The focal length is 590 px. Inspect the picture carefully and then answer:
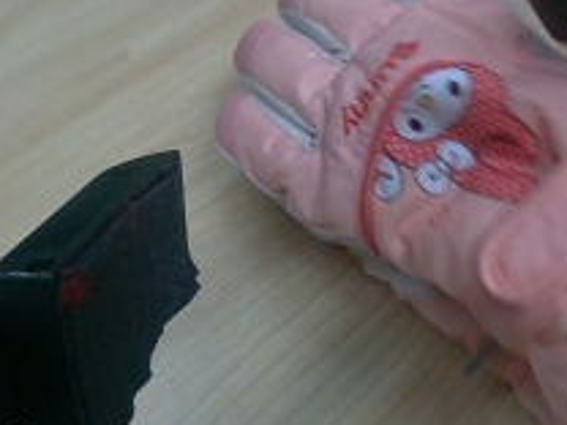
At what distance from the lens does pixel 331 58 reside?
0.620 feet

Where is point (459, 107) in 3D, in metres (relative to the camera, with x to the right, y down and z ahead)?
(0.048, -0.028, 0.154)

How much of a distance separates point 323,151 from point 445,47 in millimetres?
48

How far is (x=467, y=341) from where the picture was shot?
208mm

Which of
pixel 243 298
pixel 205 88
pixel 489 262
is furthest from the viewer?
pixel 205 88

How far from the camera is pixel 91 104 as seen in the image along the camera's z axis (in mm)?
276

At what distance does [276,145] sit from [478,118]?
68 mm

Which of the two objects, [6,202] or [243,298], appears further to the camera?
[6,202]

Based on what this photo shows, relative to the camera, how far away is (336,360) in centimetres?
21.2

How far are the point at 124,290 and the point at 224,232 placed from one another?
0.159 m

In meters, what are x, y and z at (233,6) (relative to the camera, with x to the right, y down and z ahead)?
(-0.025, -0.106, 0.302)

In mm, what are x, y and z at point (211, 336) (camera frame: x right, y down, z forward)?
(-25, 44, 220)

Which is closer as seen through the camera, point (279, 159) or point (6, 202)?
point (279, 159)

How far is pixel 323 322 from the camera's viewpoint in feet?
0.720

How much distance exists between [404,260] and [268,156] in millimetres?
57

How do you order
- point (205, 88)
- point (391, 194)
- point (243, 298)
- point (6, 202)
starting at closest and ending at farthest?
point (391, 194) → point (243, 298) → point (6, 202) → point (205, 88)

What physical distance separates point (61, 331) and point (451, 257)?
0.361 feet

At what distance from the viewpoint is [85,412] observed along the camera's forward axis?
74 mm

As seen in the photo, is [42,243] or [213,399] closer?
[42,243]

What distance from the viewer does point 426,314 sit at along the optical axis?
21.0 centimetres

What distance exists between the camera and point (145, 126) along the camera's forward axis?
267 millimetres

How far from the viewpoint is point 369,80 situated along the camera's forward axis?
0.548 ft

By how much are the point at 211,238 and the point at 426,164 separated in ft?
0.348
